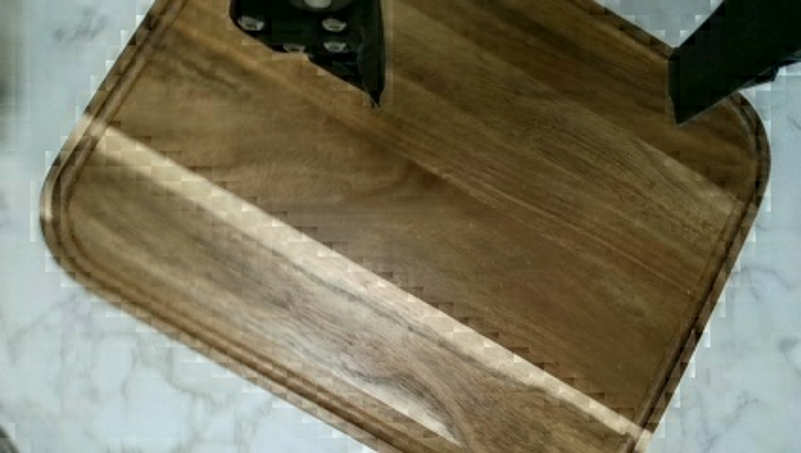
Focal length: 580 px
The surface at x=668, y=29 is 0 mm above the counter.
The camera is 366 mm above the counter.
